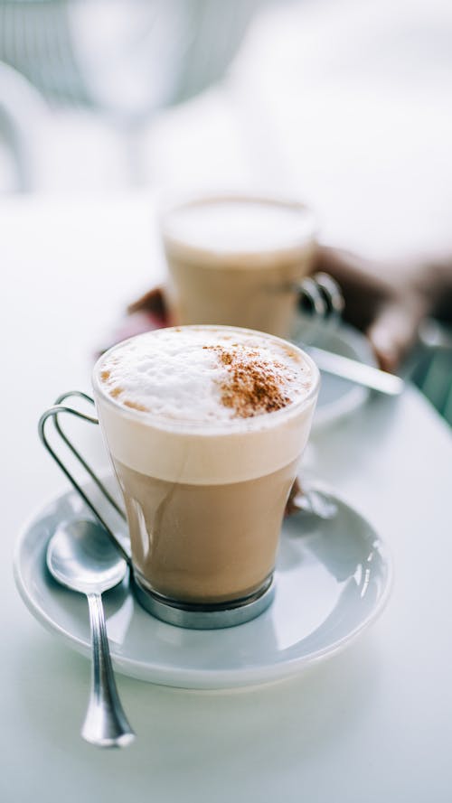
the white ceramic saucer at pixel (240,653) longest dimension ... 13.3 cm
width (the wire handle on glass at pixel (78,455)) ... 2.2 cm
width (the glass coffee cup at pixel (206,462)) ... 7.1 cm
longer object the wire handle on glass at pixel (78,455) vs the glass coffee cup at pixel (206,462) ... the glass coffee cup
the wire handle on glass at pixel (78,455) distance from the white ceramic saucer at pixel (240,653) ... 10.6 cm
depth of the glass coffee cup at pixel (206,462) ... 43.1 cm
